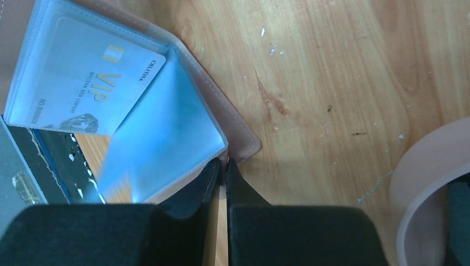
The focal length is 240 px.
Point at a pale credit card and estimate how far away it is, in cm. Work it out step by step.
Location: (85, 77)
Edge pixels: (24, 62), (131, 108)
Size in the image = sqrt((131 - 24)^2 + (108 - 62)^2) = 116 px
True size: about 6.3 cm
Depth = focal length * true size / size in the image = 240 * 6.3 / 116 = 13.0 cm
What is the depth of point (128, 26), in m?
0.118
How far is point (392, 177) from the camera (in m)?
0.114
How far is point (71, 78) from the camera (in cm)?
12.2
